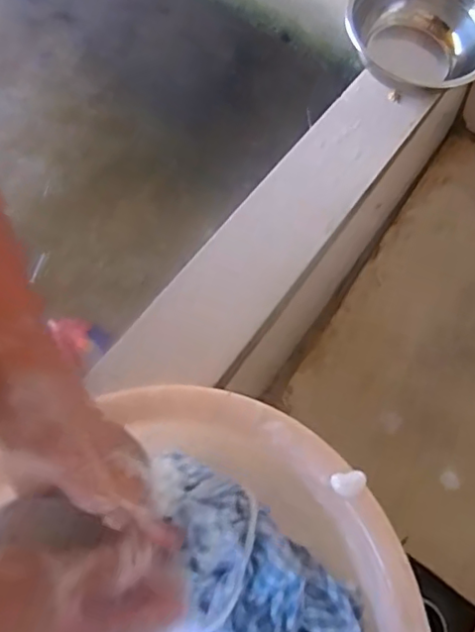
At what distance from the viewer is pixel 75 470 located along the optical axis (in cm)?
38.7

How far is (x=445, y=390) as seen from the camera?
2.656 ft

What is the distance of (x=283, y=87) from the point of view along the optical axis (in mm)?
1113

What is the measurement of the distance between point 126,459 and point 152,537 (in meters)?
0.064

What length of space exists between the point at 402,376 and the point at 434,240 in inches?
8.30

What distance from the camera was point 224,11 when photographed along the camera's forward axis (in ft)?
3.835

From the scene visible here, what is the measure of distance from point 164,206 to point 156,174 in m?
0.073

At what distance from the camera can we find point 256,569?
0.471 metres

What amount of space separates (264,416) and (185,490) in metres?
0.075

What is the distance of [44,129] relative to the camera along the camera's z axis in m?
1.139

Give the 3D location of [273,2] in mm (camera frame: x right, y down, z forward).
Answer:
(70, -645, 1081)

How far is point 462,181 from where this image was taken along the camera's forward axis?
880mm

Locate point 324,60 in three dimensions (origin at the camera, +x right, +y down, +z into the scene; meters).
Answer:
(0.182, -0.538, 1.122)

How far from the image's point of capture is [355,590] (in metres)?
0.490

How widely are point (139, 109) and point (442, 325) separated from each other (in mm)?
725

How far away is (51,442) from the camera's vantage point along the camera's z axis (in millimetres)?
383

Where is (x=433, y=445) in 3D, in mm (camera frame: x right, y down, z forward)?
(265, 160, 804)
